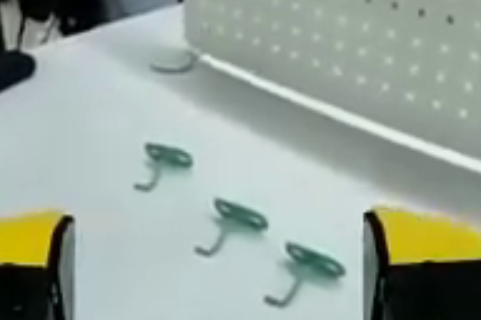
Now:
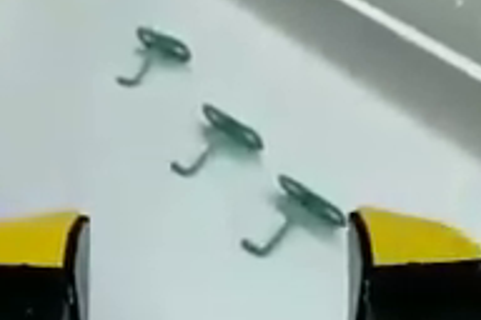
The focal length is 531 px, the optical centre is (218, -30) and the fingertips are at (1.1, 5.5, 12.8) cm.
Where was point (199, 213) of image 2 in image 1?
[220, 285]
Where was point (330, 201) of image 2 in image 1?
[329, 257]
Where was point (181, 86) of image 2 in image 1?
[189, 186]
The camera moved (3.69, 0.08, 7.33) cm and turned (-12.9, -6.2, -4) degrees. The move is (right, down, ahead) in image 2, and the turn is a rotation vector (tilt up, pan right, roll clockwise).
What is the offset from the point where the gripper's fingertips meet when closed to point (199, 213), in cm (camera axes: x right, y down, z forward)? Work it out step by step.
Same point in image 1: (220, 285)
Lens distortion: too large to triangulate
Depth by eye: about 25.5 cm
Right of the camera: about -1.0 cm
Down from the camera: about 12.6 cm
From the fingertips = (right, down, depth) - fingertips = (-1.0, 12.6, 25.5) - (1.1, 5.5, 12.8) = (-2.1, 7.1, 12.7) cm
Between the fingers? no
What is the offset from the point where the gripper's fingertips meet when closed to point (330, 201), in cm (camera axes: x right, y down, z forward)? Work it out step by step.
Same point in image 1: (329, 257)
Lens distortion: too large to triangulate
Depth by eye: about 26.2 cm
Right of the camera: about 6.0 cm
Down from the camera: about 12.4 cm
From the fingertips = (right, down, depth) - fingertips = (6.0, 12.4, 26.2) - (1.1, 5.5, 12.8) = (4.9, 6.9, 13.4) cm
Between the fingers? no
